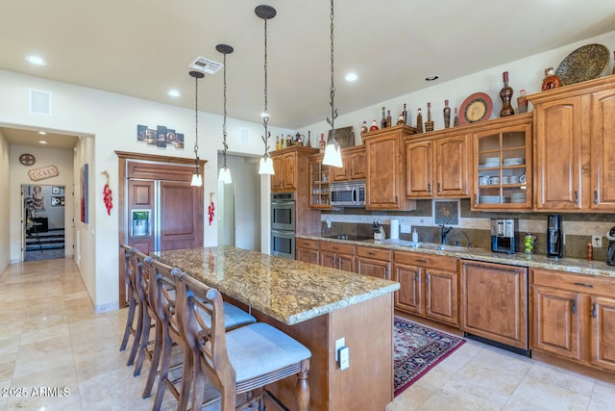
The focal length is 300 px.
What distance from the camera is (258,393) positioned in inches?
80.9

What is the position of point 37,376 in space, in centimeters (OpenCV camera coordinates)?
(-223, 141, 250)

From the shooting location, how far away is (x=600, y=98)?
8.07 feet

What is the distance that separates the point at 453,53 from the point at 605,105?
1347 mm

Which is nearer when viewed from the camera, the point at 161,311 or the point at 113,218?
the point at 161,311

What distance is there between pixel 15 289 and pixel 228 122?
4.51 metres

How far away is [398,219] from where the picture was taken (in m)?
4.33

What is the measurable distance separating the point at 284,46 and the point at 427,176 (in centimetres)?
219

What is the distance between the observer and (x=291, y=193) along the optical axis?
5270 mm

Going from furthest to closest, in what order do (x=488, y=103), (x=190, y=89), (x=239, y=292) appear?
(x=190, y=89)
(x=488, y=103)
(x=239, y=292)

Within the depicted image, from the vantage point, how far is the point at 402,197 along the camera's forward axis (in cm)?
393

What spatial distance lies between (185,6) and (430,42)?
7.13ft

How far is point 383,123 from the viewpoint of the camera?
4.26 meters

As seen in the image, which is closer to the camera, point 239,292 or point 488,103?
point 239,292

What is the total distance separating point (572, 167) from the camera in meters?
2.59

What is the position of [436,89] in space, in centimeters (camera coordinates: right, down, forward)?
(167, -151, 392)

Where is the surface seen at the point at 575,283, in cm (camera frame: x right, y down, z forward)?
(215, 63, 243)

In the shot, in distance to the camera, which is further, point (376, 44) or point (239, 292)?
point (376, 44)

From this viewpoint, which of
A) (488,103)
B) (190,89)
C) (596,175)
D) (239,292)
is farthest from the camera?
(190,89)

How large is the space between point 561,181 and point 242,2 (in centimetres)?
306

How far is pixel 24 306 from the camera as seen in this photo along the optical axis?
4.21 m

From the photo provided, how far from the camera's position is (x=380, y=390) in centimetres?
194

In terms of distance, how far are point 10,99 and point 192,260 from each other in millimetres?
2959
